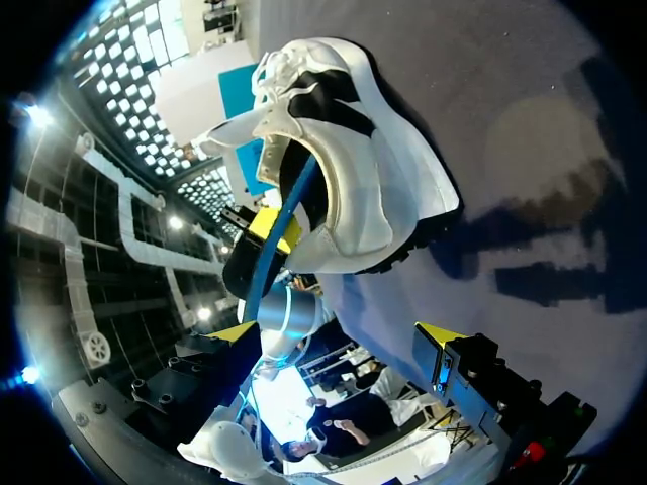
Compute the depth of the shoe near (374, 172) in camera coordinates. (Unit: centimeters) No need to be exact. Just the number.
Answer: 12
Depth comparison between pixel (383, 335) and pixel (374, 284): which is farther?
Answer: pixel (383, 335)
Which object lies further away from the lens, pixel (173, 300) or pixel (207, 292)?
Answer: pixel (207, 292)
